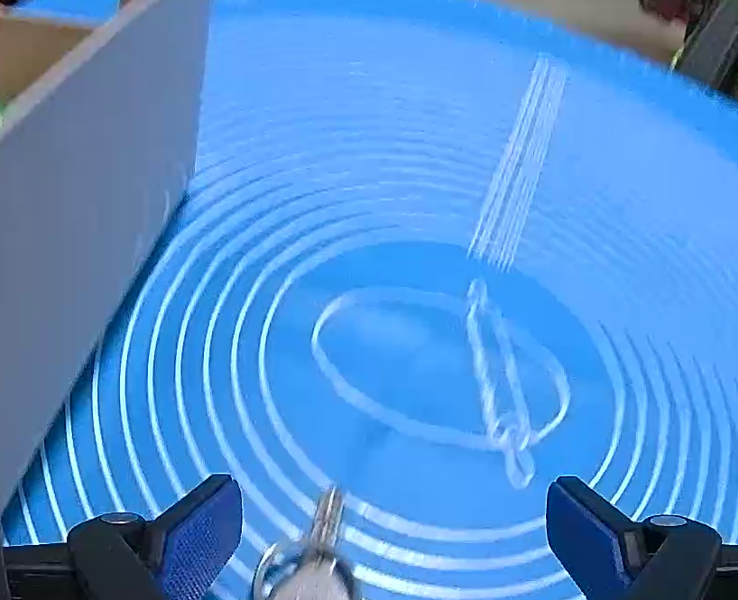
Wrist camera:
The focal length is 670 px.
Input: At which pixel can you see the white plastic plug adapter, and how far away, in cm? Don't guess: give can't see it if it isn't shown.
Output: can't see it
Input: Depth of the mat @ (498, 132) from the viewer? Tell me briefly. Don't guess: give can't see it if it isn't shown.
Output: Maybe 35.2 cm.
